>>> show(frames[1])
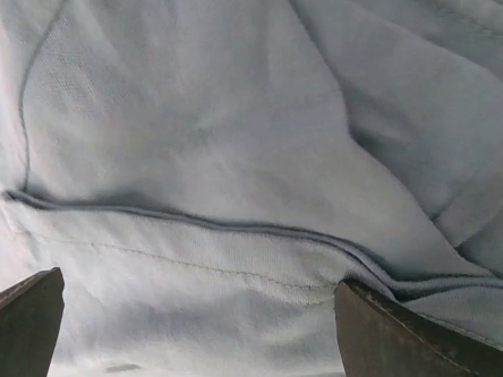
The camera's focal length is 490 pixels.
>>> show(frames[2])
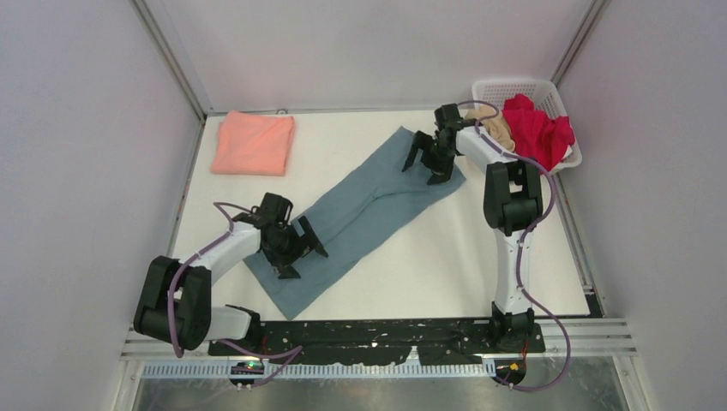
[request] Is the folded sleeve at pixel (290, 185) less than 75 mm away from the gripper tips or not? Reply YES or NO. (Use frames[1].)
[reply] YES.
